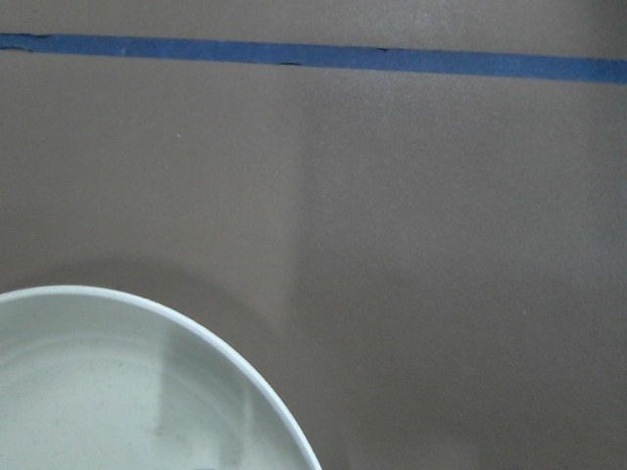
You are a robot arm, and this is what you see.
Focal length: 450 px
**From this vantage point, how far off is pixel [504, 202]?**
About 17.6 cm.

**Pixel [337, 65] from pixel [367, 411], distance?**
About 14.1 cm.

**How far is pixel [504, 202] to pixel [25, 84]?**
About 22.0 cm.

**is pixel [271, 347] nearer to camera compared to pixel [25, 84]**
Yes.

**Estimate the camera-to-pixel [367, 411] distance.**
About 17.1 cm.

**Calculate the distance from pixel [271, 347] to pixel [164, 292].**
About 5.1 cm.

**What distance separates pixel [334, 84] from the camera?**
About 19.2 cm.

